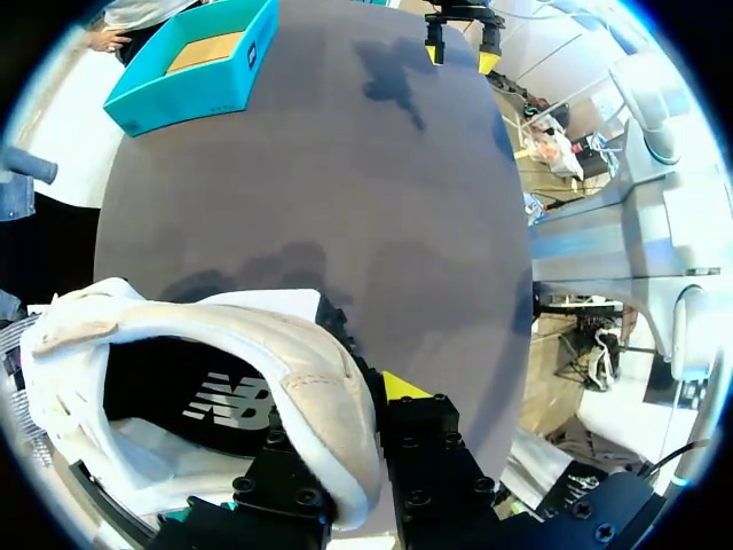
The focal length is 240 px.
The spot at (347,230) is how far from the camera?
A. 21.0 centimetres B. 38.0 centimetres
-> B
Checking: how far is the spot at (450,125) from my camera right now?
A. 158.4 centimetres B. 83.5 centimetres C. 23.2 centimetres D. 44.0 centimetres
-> D
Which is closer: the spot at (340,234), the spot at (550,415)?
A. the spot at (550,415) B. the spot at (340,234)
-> B
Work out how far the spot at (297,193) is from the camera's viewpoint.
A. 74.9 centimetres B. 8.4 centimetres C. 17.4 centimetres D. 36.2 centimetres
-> D
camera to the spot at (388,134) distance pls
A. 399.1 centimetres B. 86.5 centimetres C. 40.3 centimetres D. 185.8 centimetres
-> C
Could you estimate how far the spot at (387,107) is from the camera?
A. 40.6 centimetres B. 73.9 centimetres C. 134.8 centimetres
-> A
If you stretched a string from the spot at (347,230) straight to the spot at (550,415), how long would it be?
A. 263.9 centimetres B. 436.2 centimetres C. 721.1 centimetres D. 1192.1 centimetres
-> A
